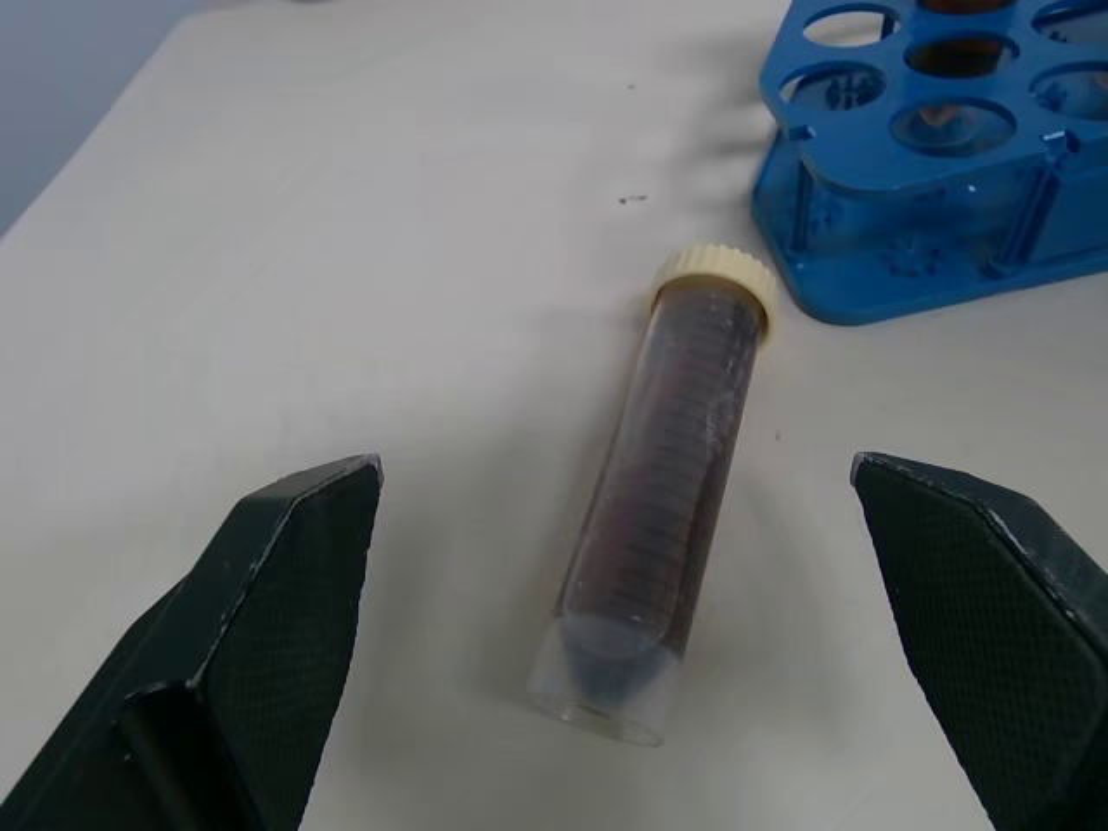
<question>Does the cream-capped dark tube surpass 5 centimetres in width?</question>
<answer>no</answer>
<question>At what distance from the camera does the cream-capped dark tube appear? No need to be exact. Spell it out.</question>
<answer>twelve centimetres</answer>
